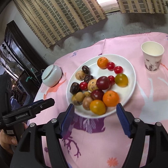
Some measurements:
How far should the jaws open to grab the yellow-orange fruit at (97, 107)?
around 4.1 centimeters

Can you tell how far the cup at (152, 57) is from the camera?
around 15.8 centimeters

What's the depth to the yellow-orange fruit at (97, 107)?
around 18.7 centimeters

